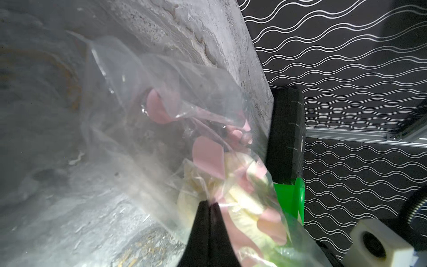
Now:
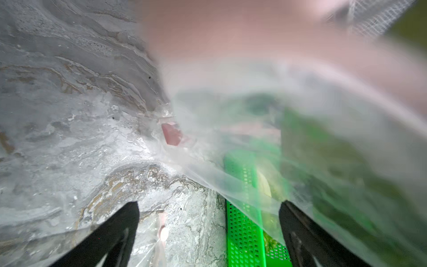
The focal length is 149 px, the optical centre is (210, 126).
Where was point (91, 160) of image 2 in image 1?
[97, 233]
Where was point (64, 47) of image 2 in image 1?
[89, 13]
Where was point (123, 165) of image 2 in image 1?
[142, 230]
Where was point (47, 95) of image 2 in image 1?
[35, 113]
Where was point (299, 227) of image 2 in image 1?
on the gripper
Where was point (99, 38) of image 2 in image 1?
[149, 9]
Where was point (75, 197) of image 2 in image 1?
out of view
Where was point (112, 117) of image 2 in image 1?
[143, 150]
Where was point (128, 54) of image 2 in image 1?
[183, 45]
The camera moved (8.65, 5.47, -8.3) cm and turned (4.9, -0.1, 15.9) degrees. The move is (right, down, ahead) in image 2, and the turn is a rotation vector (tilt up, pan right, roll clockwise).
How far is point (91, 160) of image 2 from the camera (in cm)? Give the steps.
Match in image 1: (97, 233)
Lens distortion: small, but non-square pixels can throw off triangulation
Depth ≈ 17.5 cm
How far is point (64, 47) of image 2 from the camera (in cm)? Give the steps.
Match in image 1: (89, 13)
Lens distortion: small, but non-square pixels can throw off triangulation
Depth ≈ 17.6 cm
